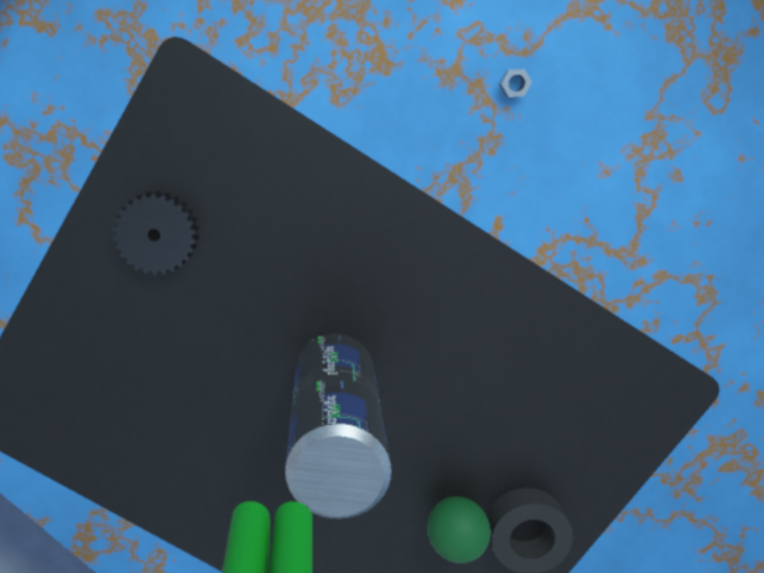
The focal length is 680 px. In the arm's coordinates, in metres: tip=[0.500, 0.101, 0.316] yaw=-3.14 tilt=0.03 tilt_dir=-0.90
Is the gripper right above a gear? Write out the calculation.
Gear: at (144, 238)
Going straight down, the gripper lands at: (307, 240)
Offset right in the picture: about -0.104 m
Offset up in the picture: about 0.004 m
Picture right, in the arm's axes = (cos(yaw), sin(yaw)) = (cos(-3.14), sin(-3.14)) = (-1.000, -0.002)
Picture up, in the arm's axes = (-sin(yaw), cos(yaw)) = (0.002, -1.000)
Move = offset right * picture right + offset up * picture up = -0.104 * (-1.000, -0.002) + 0.004 * (0.002, -1.000) = (0.104, -0.004) m
New position = tip + move = (0.500, 0.101) + (0.104, -0.004) = (0.604, 0.097) m
Distance to move = sqrt(0.104^2 + (-0.004)^2) = 0.104 m
Lined up (within 0.02 m)? 0.104 >= 0.02, so no
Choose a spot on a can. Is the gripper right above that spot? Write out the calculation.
Can: at (336, 430)
Going straight down, the gripper lands at: (307, 240)
Offset right in the picture: about 0.019 m
Offset up in the picture: about -0.065 m
Picture right, in the arm's axes = (cos(yaw), sin(yaw)) = (cos(-3.14), sin(-3.14)) = (-1.000, -0.002)
Picture up, in the arm's axes = (-sin(yaw), cos(yaw)) = (0.002, -1.000)
Move = offset right * picture right + offset up * picture up = 0.019 * (-1.000, -0.002) + (-0.065) * (0.002, -1.000) = (-0.019, 0.065) m
New position = tip + move = (0.500, 0.101) + (-0.019, 0.065) = (0.481, 0.166) m
Distance to move = sqrt((-0.019)^2 + 0.065^2) = 0.068 m
Lined up (within 0.02 m)? 0.068 >= 0.02, so no
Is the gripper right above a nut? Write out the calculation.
Nut: at (521, 89)
Going straight down, the gripper lands at: (307, 240)
Offset right in the picture: about 0.132 m
Offset up in the picture: about 0.097 m
Picture right, in the arm's axes = (cos(yaw), sin(yaw)) = (cos(-3.14), sin(-3.14)) = (-1.000, -0.002)
Picture up, in the arm's axes = (-sin(yaw), cos(yaw)) = (0.002, -1.000)
Move = offset right * picture right + offset up * picture up = 0.132 * (-1.000, -0.002) + 0.097 * (0.002, -1.000) = (-0.132, -0.097) m
New position = tip + move = (0.500, 0.101) + (-0.132, -0.097) = (0.368, 0.004) m
Distance to move = sqrt((-0.132)^2 + (-0.097)^2) = 0.164 m
Lined up (within 0.02 m)? 0.164 >= 0.02, so no
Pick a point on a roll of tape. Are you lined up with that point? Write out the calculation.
Roll of tape: at (533, 549)
Going straight down, the gripper lands at: (307, 240)
Offset right in the picture: about 0.164 m
Offset up in the picture: about -0.224 m
Picture right, in the arm's axes = (cos(yaw), sin(yaw)) = (cos(-3.14), sin(-3.14)) = (-1.000, -0.002)
Picture up, in the arm's axes = (-sin(yaw), cos(yaw)) = (0.002, -1.000)
Move = offset right * picture right + offset up * picture up = 0.164 * (-1.000, -0.002) + (-0.224) * (0.002, -1.000) = (-0.164, 0.224) m
New position = tip + move = (0.500, 0.101) + (-0.164, 0.224) = (0.336, 0.325) m
Distance to move = sqrt((-0.164)^2 + 0.224^2) = 0.278 m
Lined up (within 0.02 m)? 0.278 >= 0.02, so no
